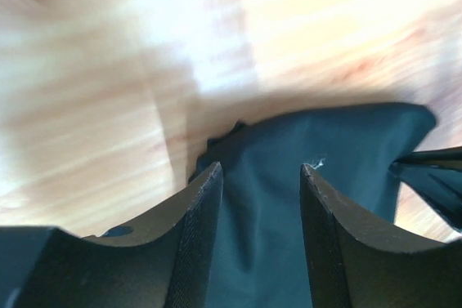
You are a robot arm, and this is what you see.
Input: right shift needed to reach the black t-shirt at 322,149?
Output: Yes.
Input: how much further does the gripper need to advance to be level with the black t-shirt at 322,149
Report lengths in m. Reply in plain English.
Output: Only counting the approach direction, the black t-shirt at 322,149 is forward of the fingertip plane by 0.059 m.
